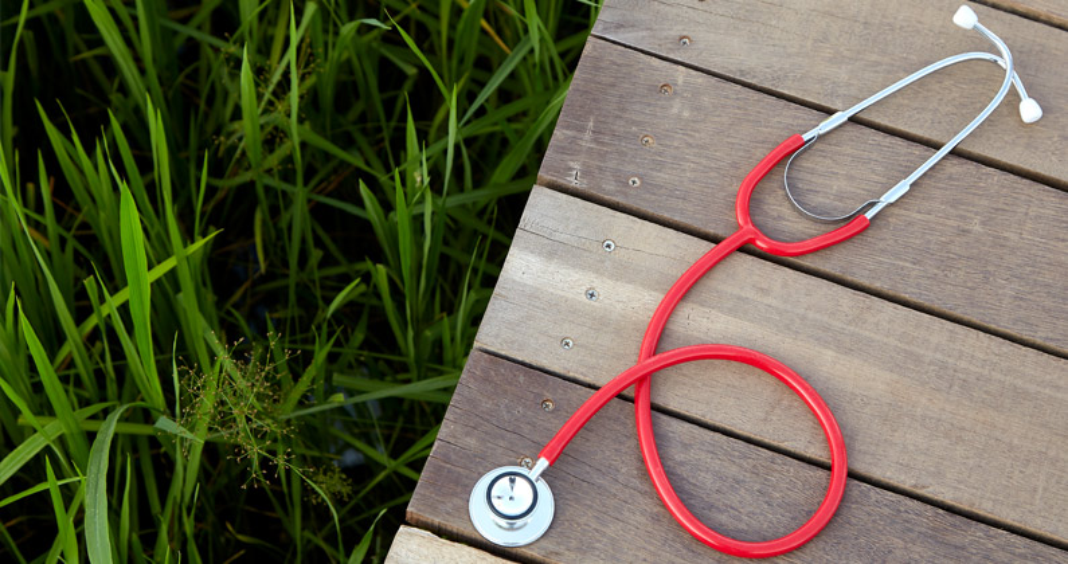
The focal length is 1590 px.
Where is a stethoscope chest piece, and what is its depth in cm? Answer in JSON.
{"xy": [511, 506], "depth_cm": 92.9}
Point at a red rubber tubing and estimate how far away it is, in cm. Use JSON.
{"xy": [724, 353], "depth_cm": 97.0}
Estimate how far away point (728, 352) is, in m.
0.970
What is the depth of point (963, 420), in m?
0.973
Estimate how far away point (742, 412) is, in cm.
96.9
